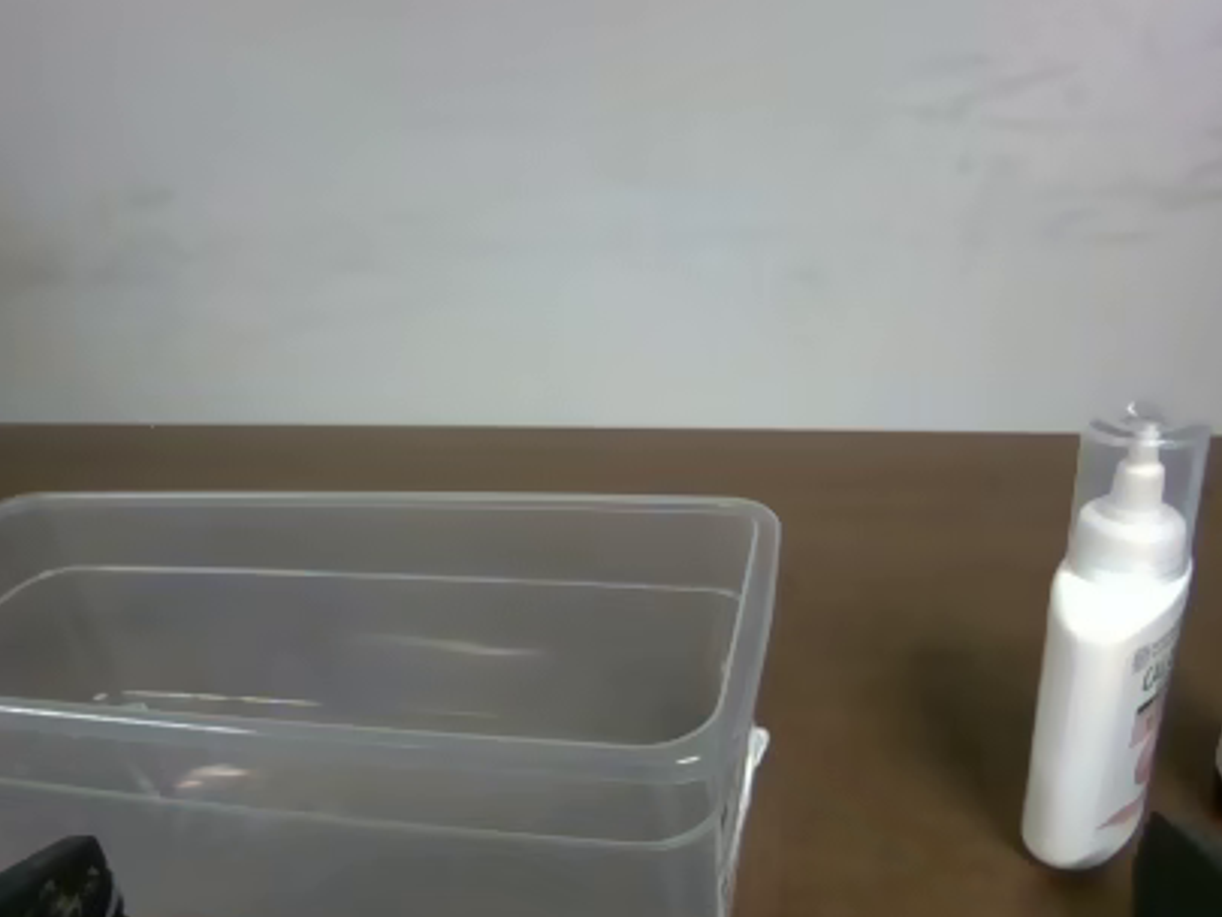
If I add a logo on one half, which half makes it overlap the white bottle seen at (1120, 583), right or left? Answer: Right.
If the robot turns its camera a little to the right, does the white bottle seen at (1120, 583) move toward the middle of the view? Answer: Yes.
